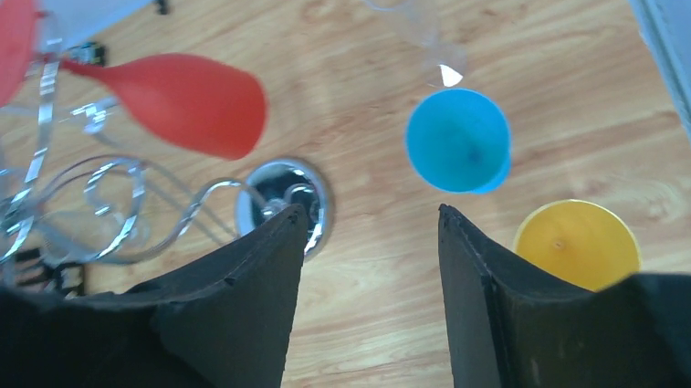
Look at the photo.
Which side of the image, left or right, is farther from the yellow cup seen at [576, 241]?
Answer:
left
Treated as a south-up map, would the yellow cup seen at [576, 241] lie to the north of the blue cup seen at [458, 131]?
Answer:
yes
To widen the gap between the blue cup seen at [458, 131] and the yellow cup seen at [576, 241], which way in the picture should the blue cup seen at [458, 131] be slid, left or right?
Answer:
left
